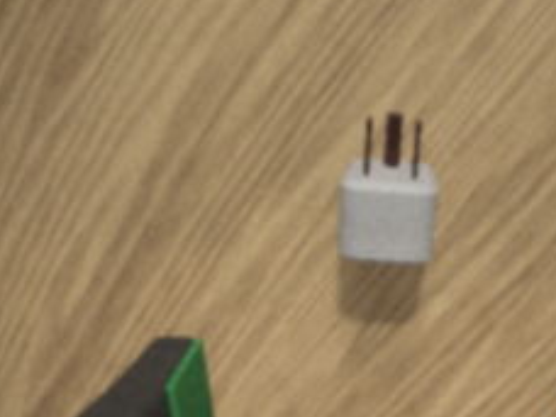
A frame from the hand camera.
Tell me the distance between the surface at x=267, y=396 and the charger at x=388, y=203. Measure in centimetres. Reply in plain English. The estimated distance from the charger at x=388, y=203 to the surface at x=267, y=396 is 9.5 cm.
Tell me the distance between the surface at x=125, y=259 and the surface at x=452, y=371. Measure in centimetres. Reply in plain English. The estimated distance from the surface at x=452, y=371 to the surface at x=125, y=259 is 11.6 cm.
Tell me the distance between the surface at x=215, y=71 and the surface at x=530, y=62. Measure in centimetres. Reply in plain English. The estimated distance from the surface at x=530, y=62 to the surface at x=215, y=71 is 9.2 cm.
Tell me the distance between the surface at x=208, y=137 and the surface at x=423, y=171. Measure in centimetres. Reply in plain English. The estimated distance from the surface at x=423, y=171 to the surface at x=208, y=137 is 6.7 cm.
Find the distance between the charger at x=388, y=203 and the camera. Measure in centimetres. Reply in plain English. Relative to the camera, the charger at x=388, y=203 sits at a depth of 16.0 cm.
